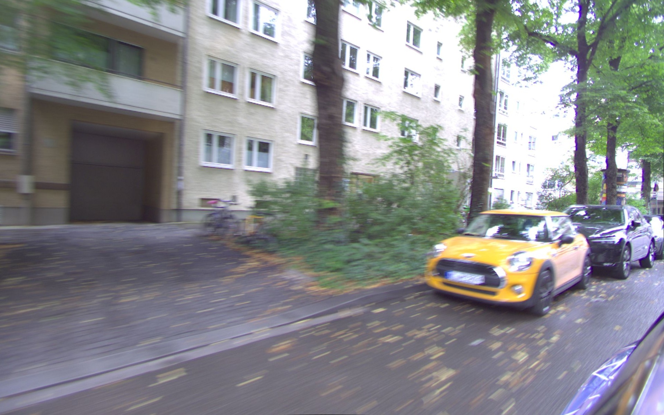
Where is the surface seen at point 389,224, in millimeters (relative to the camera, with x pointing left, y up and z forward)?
(-1353, -449, 7487)

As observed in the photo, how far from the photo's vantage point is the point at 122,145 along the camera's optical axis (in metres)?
14.4

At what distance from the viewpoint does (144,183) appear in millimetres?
14828

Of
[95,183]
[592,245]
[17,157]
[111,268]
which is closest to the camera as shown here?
[111,268]

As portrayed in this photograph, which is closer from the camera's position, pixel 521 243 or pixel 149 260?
pixel 521 243

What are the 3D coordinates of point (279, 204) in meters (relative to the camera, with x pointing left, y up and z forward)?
(1.17, -0.03, 8.42)

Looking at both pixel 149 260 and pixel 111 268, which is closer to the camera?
pixel 111 268

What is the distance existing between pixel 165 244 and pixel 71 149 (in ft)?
27.5

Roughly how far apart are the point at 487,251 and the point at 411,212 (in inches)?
109

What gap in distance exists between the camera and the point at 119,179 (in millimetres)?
14471

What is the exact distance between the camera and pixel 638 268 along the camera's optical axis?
8.87 metres

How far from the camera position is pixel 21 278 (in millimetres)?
5163

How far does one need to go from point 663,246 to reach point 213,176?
15.7 metres

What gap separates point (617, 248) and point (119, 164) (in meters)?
16.6

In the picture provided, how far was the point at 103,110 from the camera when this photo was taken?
11.2 meters

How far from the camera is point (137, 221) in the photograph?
12707 mm

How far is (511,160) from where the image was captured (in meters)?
30.2

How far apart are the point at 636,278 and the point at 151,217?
14968 mm

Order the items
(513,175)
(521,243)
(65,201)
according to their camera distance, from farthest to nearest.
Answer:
1. (513,175)
2. (65,201)
3. (521,243)

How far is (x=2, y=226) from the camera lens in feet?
31.3

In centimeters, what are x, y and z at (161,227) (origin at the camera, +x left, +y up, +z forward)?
(536, -73, 1108)

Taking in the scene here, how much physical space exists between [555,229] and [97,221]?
1341cm
